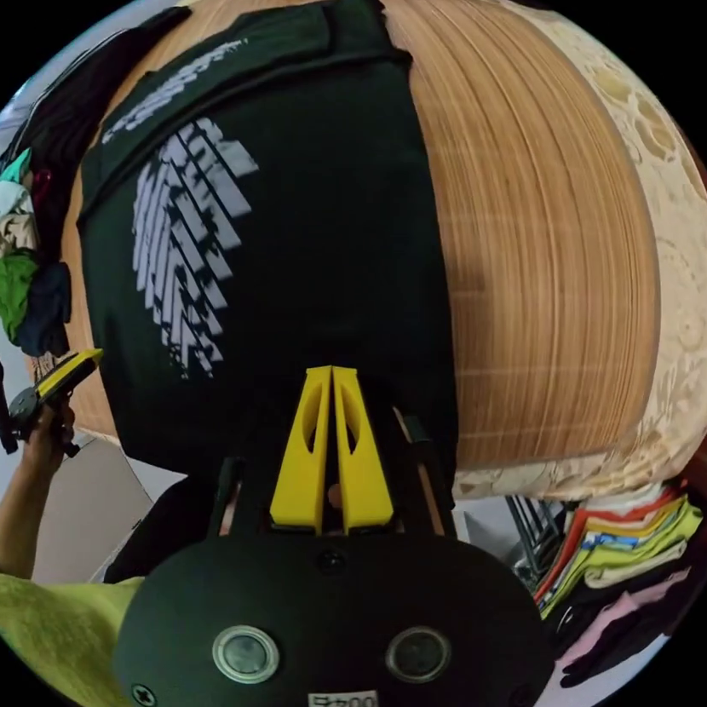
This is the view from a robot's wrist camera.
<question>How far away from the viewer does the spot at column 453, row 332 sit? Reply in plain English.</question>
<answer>Approximately 19.0 cm.</answer>
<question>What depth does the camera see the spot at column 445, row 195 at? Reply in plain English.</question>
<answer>16.5 cm from the camera.</answer>
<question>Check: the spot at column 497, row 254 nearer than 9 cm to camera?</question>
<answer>no</answer>
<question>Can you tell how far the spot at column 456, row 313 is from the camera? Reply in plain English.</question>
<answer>The spot at column 456, row 313 sits about 18.6 cm away.</answer>
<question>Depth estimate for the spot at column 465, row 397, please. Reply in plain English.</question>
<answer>About 19.9 cm from the camera.</answer>
